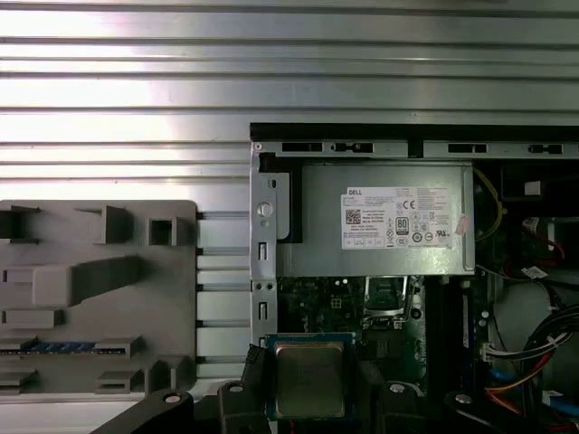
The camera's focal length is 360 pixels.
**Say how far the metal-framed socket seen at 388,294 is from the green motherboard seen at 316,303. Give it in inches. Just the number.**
3.1

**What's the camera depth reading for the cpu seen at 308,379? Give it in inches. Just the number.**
5.7

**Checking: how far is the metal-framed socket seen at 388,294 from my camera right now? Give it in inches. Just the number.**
15.2

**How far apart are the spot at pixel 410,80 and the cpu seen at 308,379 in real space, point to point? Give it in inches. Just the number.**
14.9

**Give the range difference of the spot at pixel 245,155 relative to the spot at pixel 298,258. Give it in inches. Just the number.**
6.4

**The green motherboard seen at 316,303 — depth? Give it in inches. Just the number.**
15.1

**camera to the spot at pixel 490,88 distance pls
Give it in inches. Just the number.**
16.5

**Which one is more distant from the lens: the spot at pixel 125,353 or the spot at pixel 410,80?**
spot at pixel 410,80

